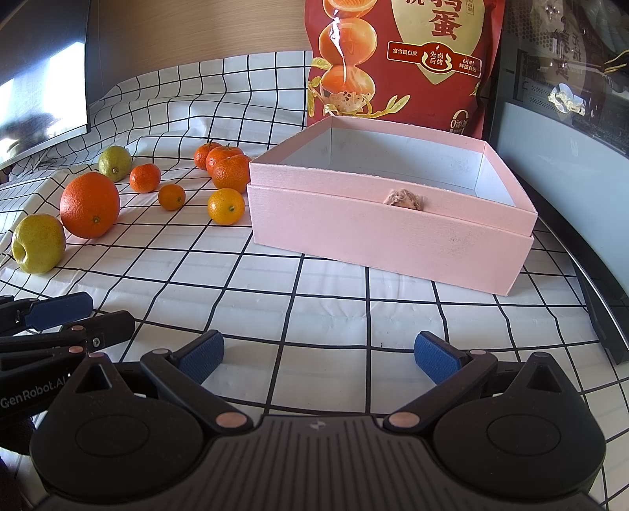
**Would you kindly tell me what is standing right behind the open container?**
A red bag with orange pictures

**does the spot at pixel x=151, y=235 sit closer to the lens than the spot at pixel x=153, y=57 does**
Yes

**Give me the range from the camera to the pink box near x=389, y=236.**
18.6 centimetres

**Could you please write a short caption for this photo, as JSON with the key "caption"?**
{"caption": "A robot gripper facing a table with assorted fruit and an open pink box"}

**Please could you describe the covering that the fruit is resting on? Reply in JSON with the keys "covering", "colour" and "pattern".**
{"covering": "tablecloth", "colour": "white with black lines", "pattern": "grid"}

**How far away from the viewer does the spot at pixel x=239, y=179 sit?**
28.4 centimetres

